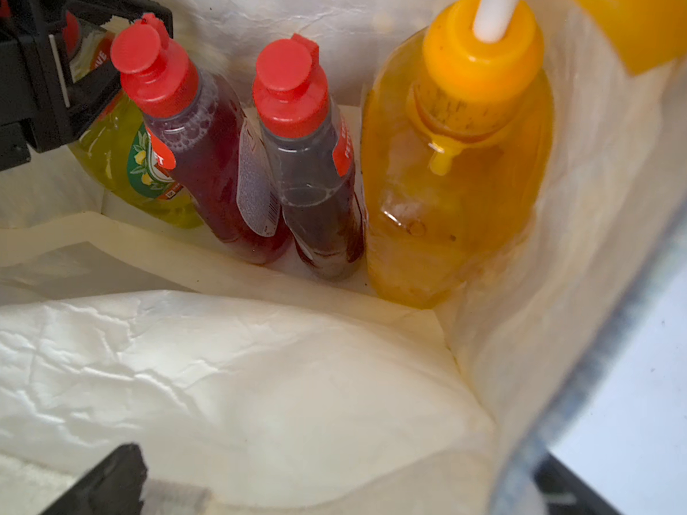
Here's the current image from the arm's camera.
1. If a box is put right beside the big orange pump bottle near (451, 170) on its right-hand side in the picture, is it horizontally closer to the yellow-green bottle near (134, 165) than the big orange pump bottle near (451, 170) is?
No
2. If the image were rotated by 180 degrees, would the big orange pump bottle near (451, 170) lie to the right or left of the yellow-green bottle near (134, 165)?
Left
